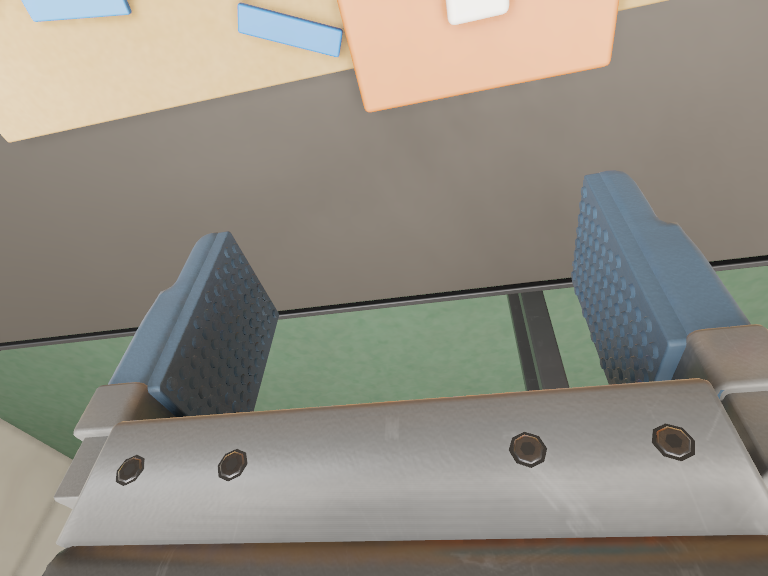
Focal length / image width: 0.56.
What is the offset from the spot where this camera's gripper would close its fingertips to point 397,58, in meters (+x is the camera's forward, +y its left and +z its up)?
(0.140, -0.002, 0.131)

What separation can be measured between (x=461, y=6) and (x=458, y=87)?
48 millimetres

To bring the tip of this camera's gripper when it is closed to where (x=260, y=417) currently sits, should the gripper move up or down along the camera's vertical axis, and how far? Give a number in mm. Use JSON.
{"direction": "down", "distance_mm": 31}

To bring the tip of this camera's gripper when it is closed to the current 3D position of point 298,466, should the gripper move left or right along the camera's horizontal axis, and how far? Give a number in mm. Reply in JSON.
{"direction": "left", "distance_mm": 19}

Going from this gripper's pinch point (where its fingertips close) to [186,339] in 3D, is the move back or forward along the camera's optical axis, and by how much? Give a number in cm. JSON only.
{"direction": "back", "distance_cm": 3.0}

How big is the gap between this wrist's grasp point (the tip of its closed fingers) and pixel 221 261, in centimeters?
5.2

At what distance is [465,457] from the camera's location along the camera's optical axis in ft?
0.198

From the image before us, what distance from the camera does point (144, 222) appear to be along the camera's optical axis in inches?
15.64

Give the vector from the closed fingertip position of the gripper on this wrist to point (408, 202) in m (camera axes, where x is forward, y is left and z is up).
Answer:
(0.238, -0.014, 0.062)

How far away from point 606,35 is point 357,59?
14.6 cm

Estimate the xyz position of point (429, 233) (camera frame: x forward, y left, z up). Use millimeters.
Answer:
(392, -40, 48)

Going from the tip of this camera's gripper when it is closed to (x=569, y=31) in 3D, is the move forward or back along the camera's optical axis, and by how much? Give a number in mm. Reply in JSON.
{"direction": "forward", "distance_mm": 125}

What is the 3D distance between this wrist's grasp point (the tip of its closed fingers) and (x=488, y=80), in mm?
199

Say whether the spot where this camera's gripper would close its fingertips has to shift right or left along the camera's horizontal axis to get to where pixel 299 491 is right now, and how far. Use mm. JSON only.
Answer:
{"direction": "left", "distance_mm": 18}

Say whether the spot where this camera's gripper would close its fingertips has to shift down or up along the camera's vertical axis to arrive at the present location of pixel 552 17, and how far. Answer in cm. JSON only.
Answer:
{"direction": "up", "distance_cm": 14.4}

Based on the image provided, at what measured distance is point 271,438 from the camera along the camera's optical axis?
0.225ft

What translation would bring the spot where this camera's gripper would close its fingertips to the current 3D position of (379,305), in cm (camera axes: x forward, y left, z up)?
(33.0, 1.1, -2.8)

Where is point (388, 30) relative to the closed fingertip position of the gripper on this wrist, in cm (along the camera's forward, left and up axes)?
(12.9, 0.4, 14.2)

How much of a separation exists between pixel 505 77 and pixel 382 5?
3.37 inches

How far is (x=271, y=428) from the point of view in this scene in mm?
70
